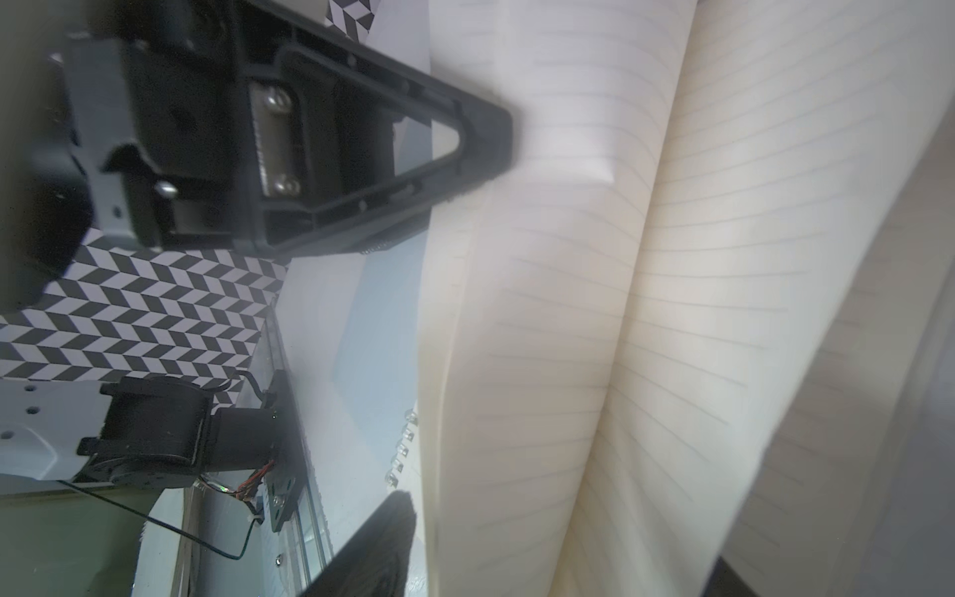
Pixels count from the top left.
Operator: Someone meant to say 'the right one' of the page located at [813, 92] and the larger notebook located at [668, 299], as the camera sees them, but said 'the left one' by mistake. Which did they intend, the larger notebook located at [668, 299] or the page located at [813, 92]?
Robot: the page
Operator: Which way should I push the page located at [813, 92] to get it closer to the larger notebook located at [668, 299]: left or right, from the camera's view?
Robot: left
